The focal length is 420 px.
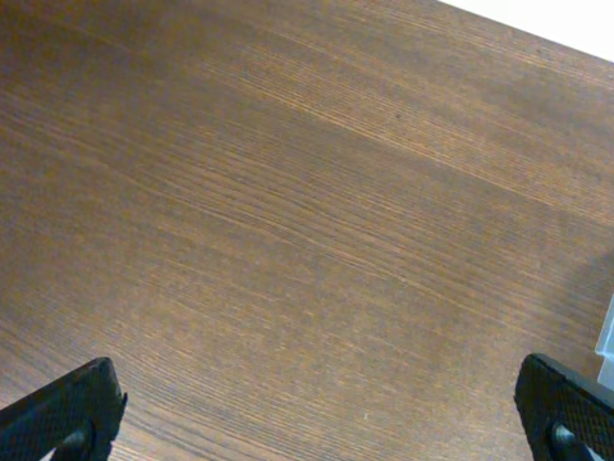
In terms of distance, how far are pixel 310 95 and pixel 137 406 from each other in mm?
271

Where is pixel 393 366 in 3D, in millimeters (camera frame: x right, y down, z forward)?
(63, 99, 299)

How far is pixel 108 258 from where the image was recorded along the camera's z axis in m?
0.321

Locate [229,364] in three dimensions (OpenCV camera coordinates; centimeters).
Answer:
(-5.6, 9.7, 30.3)

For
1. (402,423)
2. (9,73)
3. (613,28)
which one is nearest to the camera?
(402,423)

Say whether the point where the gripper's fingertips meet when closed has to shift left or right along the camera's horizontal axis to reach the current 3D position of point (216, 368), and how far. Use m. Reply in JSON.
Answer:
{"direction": "left", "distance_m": 0.068}

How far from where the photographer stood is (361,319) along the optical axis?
30.7 centimetres

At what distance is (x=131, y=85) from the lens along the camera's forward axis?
35.1 centimetres

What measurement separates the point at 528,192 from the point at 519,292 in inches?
3.18

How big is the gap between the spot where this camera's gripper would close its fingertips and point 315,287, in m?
0.218

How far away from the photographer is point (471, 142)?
1.096 feet

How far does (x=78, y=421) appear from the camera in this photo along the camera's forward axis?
0.266ft

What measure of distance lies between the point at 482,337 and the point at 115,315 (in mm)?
273

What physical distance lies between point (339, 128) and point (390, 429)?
232 mm

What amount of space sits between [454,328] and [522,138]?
0.543ft

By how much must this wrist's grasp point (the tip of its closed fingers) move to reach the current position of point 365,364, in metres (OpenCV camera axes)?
(0.039, 0.063, 0.205)

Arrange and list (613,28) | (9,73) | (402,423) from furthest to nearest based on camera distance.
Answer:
(9,73), (613,28), (402,423)

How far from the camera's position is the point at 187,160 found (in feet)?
1.103

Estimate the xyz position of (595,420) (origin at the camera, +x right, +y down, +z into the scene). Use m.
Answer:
(0.049, 0.032, 0.068)

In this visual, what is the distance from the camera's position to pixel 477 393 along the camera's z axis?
294 mm

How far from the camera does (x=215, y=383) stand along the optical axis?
300 millimetres

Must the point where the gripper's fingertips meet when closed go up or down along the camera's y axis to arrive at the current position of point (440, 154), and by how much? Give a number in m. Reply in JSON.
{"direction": "up", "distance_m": 0.096}

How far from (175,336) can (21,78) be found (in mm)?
254

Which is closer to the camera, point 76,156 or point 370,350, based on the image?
point 370,350

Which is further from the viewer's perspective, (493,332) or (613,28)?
(613,28)

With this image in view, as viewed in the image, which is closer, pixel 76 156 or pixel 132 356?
pixel 132 356

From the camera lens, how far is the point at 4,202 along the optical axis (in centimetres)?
33.2
